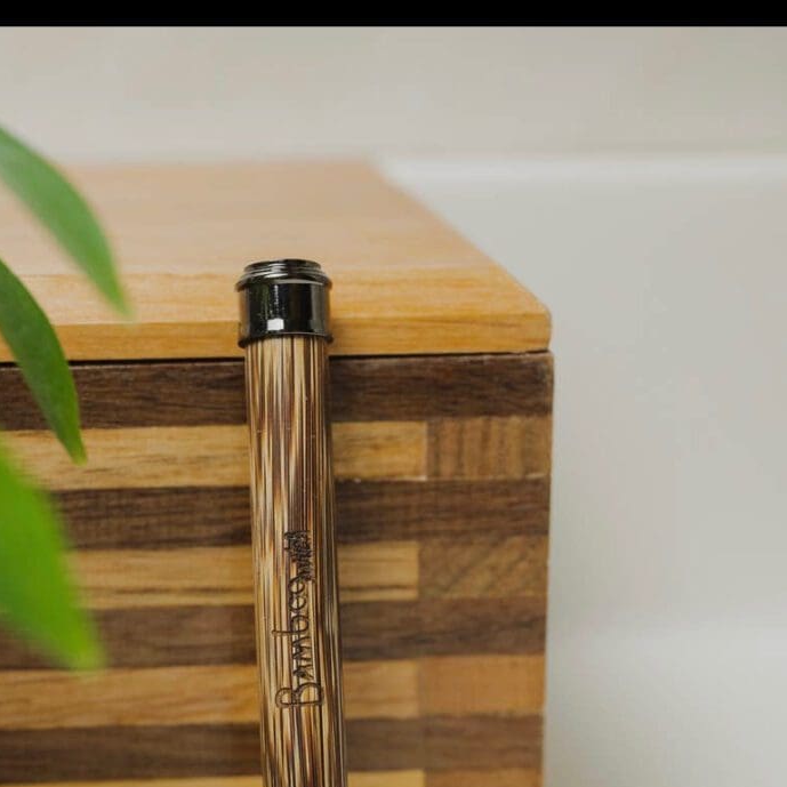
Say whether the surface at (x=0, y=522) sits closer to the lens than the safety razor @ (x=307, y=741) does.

Yep

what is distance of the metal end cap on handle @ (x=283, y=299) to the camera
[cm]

About 34.4 centimetres.

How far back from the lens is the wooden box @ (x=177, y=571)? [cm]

Estimated at 37.0 centimetres.

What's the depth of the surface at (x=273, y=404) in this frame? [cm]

Estimated at 34.3 centimetres.

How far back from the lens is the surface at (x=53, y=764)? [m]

It's about 0.373 metres away.

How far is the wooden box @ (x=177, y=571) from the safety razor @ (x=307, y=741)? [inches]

About 1.7 inches.

